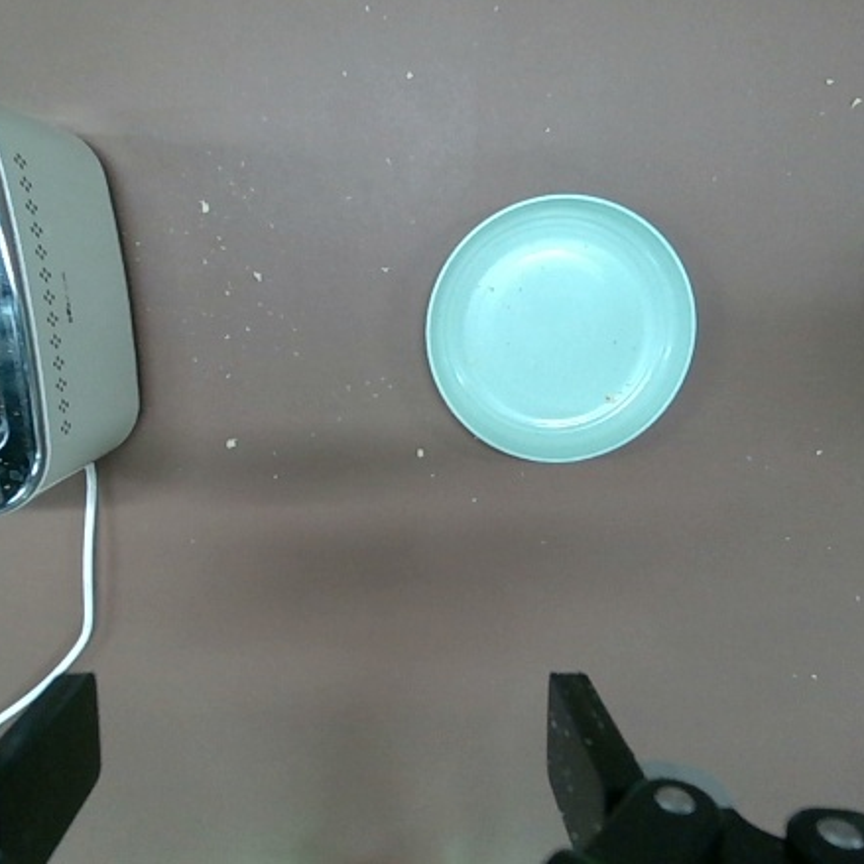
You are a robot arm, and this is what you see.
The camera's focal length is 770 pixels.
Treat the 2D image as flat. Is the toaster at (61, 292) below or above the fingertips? The toaster at (61, 292) appears above the fingertips in the 2D image.
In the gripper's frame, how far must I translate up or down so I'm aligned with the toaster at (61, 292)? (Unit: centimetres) Go 10.1 cm up.
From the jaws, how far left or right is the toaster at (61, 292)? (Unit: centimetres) Estimate: 18.3 cm to the left.
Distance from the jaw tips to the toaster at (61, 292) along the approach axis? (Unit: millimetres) 314 mm or so.
